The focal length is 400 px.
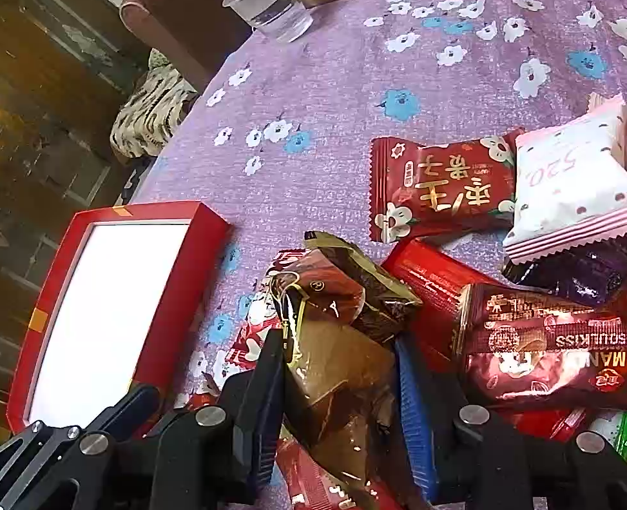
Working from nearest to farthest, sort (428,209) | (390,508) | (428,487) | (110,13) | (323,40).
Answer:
(428,487), (390,508), (428,209), (323,40), (110,13)

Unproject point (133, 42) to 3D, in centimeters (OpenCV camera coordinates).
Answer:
(-154.1, -174.8, 274.2)

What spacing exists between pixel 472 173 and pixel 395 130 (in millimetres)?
77

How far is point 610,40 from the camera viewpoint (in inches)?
5.57

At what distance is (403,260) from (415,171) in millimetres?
38

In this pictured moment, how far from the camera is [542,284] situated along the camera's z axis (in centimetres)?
12.5

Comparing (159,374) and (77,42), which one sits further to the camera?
(77,42)

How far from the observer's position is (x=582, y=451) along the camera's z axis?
0.06 metres

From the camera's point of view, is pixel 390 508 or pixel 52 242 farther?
pixel 52 242

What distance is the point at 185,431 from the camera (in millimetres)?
75

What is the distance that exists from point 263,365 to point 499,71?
7.66 inches

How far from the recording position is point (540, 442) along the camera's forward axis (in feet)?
0.22

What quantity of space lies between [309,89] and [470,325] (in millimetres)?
234

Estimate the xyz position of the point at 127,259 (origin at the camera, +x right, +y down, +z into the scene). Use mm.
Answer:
(-169, 5, 334)

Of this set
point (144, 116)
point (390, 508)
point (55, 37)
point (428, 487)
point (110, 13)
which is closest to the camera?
point (428, 487)

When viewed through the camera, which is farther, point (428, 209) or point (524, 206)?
point (428, 209)

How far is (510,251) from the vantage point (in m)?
0.13

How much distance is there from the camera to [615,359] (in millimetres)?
87

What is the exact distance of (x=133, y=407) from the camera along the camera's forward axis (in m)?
0.16

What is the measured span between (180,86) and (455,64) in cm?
192.9

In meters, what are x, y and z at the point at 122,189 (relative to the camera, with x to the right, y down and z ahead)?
(-1.526, -0.500, 2.867)

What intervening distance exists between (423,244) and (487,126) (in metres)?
0.08

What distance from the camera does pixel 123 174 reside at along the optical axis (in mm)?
2931
